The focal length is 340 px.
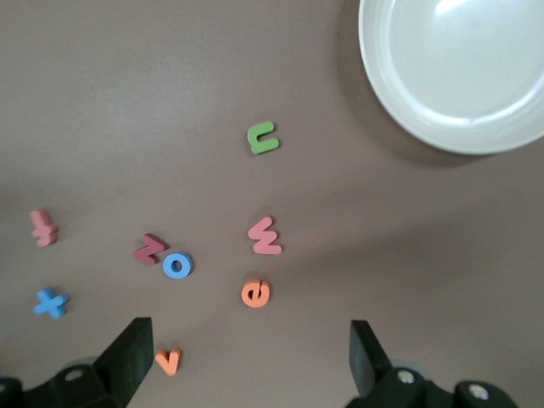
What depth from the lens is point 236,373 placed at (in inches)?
13.34

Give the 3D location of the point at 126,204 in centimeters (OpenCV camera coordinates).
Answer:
(-13.2, 0.0, 30.7)

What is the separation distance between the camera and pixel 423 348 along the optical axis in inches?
12.98

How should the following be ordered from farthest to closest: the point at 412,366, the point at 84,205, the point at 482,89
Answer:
the point at 412,366 → the point at 84,205 → the point at 482,89

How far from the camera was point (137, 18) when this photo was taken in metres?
0.277

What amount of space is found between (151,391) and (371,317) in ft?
0.775

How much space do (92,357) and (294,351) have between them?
0.201 metres

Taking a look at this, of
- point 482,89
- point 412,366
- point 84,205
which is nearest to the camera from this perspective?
point 482,89

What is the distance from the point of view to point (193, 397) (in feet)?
1.132

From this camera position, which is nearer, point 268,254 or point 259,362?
point 268,254

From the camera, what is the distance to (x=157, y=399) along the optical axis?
0.346 m

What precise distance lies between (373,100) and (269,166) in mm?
105

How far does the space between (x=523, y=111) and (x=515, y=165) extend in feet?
0.153

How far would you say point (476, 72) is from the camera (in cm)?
27.3

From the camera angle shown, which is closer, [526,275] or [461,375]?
[526,275]

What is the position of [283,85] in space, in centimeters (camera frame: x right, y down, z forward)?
(1.0, -10.0, 28.4)

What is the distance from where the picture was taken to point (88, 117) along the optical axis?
0.964 ft

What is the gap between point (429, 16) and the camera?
265 mm

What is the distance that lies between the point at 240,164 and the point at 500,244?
25.0cm

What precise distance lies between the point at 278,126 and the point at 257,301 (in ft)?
0.528

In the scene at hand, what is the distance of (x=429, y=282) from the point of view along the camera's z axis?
31.6cm

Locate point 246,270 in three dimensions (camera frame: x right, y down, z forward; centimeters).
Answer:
(-2.4, 6.2, 31.7)
